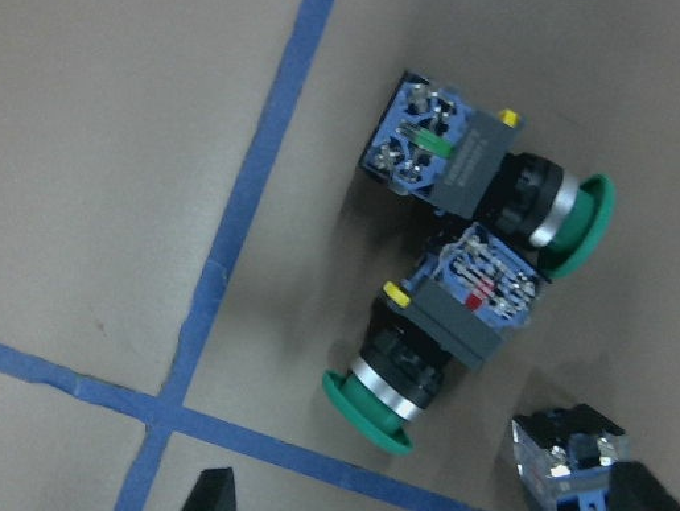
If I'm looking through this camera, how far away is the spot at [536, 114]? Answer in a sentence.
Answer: The distance between the lens and the spot at [536, 114] is 0.215 m.
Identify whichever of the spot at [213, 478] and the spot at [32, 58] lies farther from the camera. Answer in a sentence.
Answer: Given the spot at [213, 478] and the spot at [32, 58], the farther one from the lens is the spot at [32, 58].
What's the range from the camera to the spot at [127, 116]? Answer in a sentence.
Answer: Measured from the camera, the spot at [127, 116] is 0.211 m away.
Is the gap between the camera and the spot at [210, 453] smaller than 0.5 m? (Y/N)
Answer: Y
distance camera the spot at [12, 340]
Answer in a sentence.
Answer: The spot at [12, 340] has a depth from the camera of 0.221 m.
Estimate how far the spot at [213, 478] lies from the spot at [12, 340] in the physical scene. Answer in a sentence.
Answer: The actual distance between the spot at [12, 340] and the spot at [213, 478] is close to 0.120 m.
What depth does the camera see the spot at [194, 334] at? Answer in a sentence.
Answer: The estimated depth of the spot at [194, 334] from the camera is 0.223 m.
